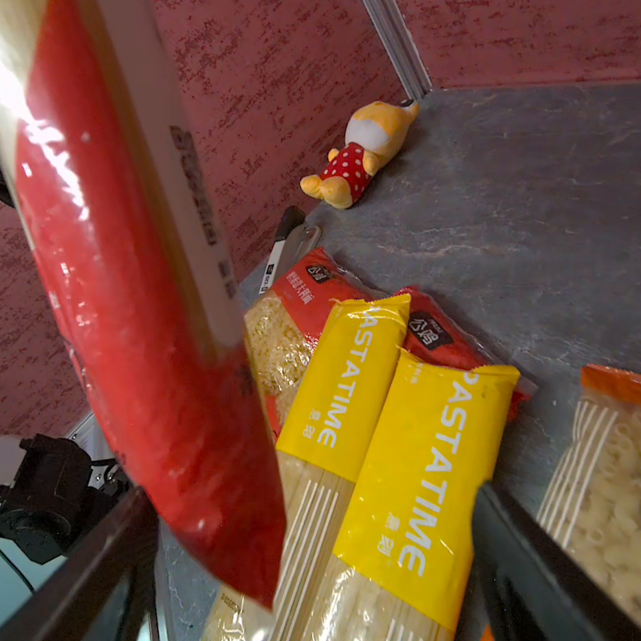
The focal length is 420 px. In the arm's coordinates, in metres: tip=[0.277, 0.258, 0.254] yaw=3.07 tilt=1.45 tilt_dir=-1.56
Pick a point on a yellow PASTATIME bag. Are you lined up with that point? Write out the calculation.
Yellow PASTATIME bag: pixel (393, 585)
Spot straight below the gripper: (304, 510)
Offset right in the picture ≈ -0.066 m (as if seen from straight overhead; perspective puts the point's pixel right of the landing spot)
Offset up in the picture ≈ 0.059 m (as if seen from straight overhead; perspective puts the point's pixel below the landing spot)
Picture right, in the arm's axes = (cos(yaw), sin(yaw)) = (cos(3.07), sin(3.07)) = (-0.997, 0.072)
Picture up, in the arm's axes = (-sin(yaw), cos(yaw)) = (-0.072, -0.997)
Move = offset right * picture right + offset up * picture up = -0.066 * (-0.997, 0.072) + 0.059 * (-0.072, -0.997) = (0.062, -0.064) m
Goal = tip + move = (0.277, 0.258) + (0.062, -0.064) = (0.339, 0.194) m
Length of the move = sqrt(0.062^2 + (-0.064)^2) = 0.089 m
Lined up (within 0.02 m)? 0.089 >= 0.02, so no
